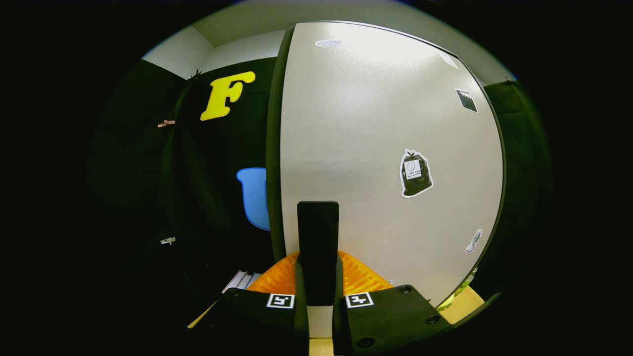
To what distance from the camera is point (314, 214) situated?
4.27 inches

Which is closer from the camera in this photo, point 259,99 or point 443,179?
point 443,179

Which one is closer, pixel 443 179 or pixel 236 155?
pixel 443 179

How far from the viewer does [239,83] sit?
540mm

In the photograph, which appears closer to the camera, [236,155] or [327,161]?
[327,161]

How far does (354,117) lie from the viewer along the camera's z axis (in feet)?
0.426

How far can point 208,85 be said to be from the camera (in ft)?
1.710

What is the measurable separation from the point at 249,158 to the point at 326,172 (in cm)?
54.4

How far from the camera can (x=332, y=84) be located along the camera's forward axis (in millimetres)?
126

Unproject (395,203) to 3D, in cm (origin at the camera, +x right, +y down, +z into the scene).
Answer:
(6.9, 2.0, 13.7)

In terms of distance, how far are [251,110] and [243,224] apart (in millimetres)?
552

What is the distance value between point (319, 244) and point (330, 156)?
81 mm

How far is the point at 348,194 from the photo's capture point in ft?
0.449

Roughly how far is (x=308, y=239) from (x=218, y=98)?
2.674ft

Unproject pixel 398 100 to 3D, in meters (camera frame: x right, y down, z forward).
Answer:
(0.077, -0.095, 0.125)

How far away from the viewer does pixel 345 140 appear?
132 millimetres

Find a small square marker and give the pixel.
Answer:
[280, 300]

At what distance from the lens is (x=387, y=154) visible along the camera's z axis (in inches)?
5.22
